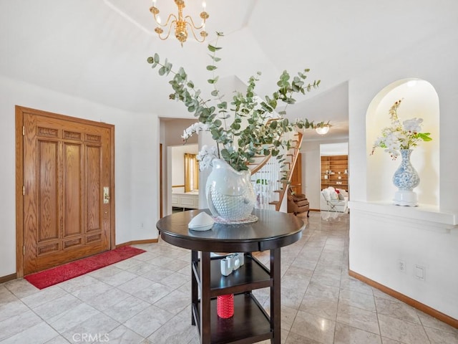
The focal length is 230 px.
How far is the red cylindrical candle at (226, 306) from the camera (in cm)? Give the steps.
Edge pixels: (225, 294), (225, 319)
True size ~ 16.4 cm
Size in pixels = 319 - 294 = 25 px
Depth = focal length * true size / size in pixels = 230 * 16.4 / 25 = 150.9 cm
